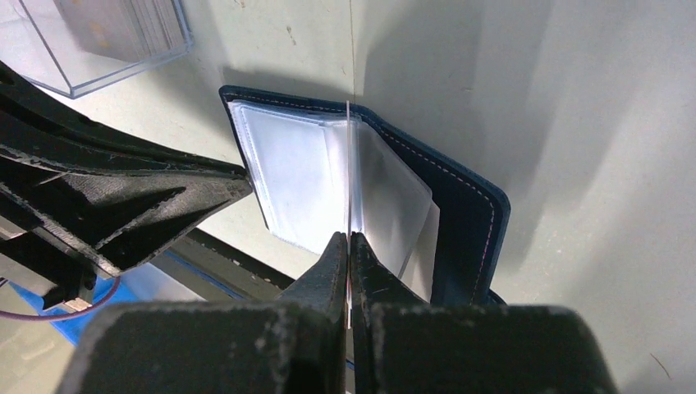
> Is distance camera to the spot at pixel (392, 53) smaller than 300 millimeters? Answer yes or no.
yes
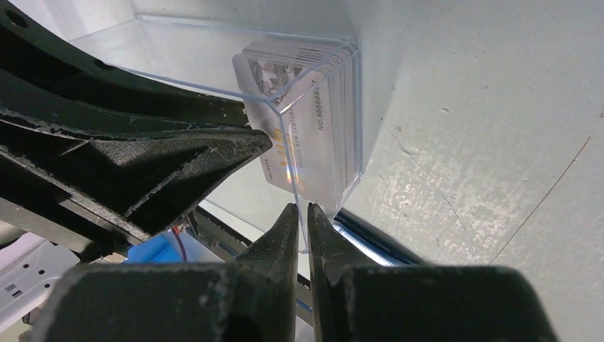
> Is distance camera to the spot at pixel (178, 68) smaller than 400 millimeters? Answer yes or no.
yes
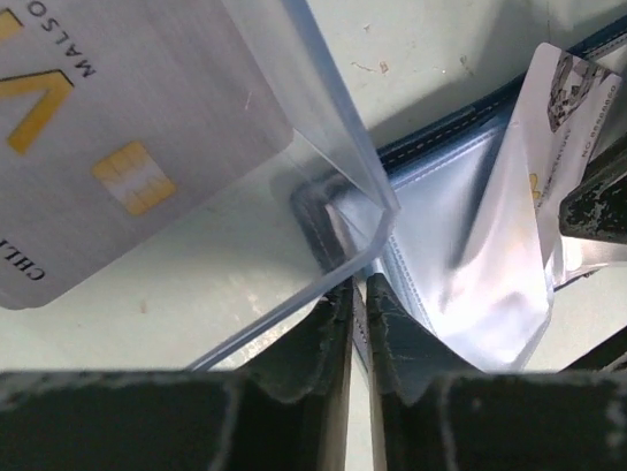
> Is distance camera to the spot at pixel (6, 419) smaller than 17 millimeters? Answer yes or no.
no
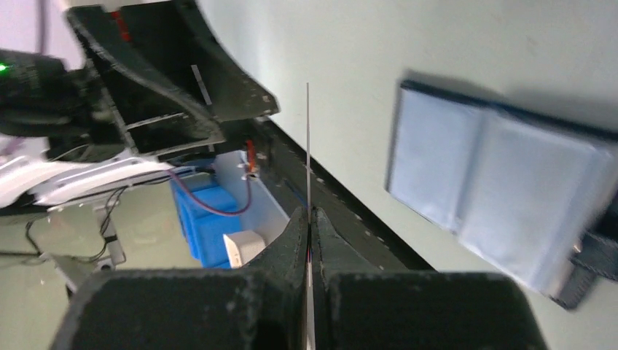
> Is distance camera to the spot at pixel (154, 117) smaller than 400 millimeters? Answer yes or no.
yes
